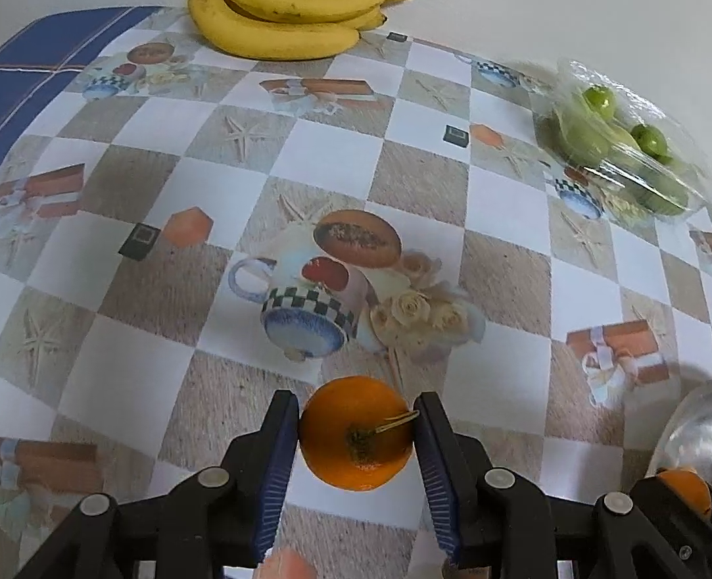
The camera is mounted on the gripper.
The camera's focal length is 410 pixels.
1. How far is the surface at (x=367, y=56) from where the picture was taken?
347 mm.
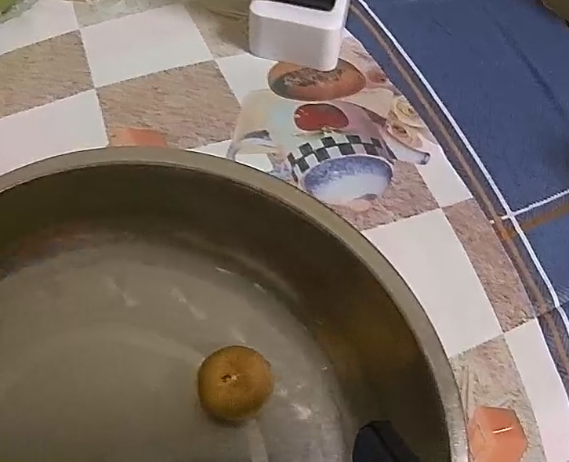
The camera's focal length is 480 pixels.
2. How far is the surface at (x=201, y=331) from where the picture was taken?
172 mm.
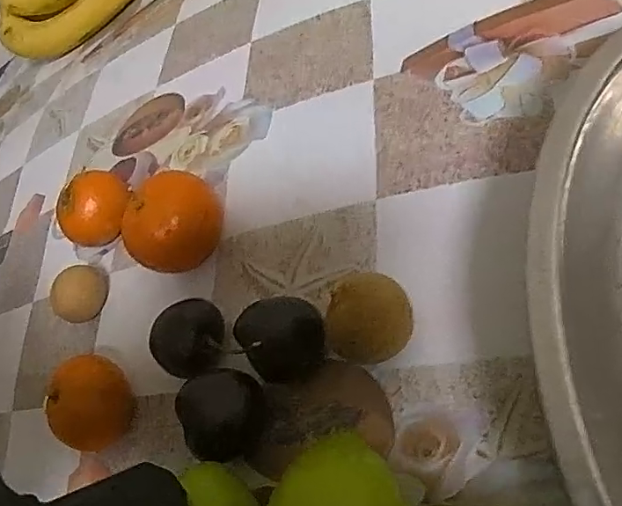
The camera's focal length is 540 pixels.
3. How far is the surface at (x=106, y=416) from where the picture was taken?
179 mm.
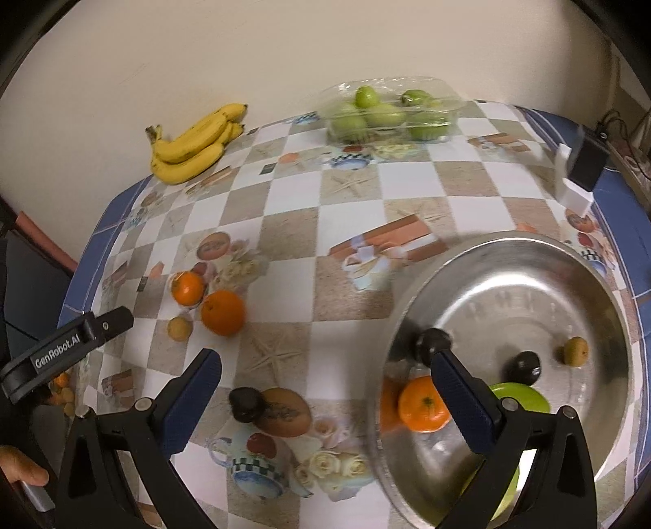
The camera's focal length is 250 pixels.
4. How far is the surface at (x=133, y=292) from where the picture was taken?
289 mm.
